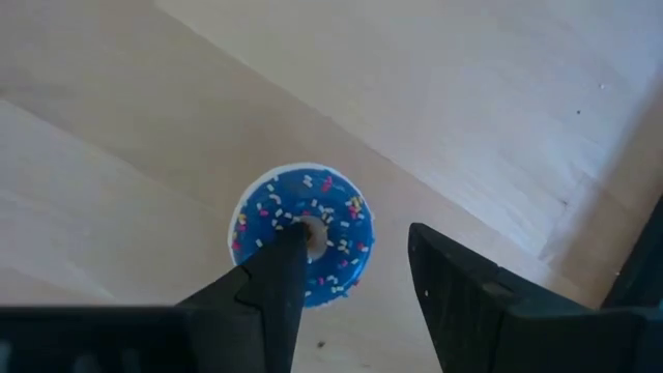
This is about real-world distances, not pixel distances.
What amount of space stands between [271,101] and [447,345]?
3.58 inches

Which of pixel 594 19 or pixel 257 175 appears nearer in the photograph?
pixel 257 175

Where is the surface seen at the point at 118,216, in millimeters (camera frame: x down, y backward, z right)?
(10, -109, -69)

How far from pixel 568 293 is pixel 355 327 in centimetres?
11.0

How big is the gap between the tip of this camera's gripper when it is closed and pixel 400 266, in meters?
0.037

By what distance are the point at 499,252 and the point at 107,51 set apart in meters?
0.168

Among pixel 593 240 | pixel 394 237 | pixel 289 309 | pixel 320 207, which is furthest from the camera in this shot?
pixel 593 240

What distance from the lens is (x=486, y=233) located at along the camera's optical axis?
0.147 meters

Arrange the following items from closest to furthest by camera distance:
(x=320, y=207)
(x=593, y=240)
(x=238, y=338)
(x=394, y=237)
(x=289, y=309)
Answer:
1. (x=238, y=338)
2. (x=289, y=309)
3. (x=320, y=207)
4. (x=394, y=237)
5. (x=593, y=240)

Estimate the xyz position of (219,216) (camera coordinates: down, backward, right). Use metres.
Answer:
(0.011, -0.117, -0.039)

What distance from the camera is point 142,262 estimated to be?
0.112 m

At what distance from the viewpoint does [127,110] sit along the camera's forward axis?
105 millimetres

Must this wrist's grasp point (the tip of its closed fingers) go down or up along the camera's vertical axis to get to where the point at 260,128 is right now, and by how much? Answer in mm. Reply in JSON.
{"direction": "up", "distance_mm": 38}

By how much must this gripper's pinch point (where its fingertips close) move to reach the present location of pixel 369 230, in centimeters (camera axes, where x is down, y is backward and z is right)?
(-0.4, -0.1, 0.2)

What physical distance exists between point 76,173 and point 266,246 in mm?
69

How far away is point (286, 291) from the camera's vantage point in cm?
7.3

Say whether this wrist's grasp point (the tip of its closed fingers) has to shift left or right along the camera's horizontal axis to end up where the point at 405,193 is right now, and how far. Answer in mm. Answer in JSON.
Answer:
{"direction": "right", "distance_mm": 19}

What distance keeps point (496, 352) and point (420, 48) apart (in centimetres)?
10.7

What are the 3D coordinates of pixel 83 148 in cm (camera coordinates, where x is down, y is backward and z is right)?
(-1.1, -10.4, -7.7)

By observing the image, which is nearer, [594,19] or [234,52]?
[234,52]

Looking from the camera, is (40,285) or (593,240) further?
(593,240)

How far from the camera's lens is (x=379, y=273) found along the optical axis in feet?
0.444

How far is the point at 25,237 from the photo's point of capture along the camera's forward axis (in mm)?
103

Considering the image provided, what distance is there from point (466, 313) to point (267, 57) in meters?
0.097

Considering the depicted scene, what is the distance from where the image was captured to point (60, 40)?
3.89 inches

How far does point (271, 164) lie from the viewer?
119 mm

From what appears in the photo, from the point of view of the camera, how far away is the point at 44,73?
3.88 inches
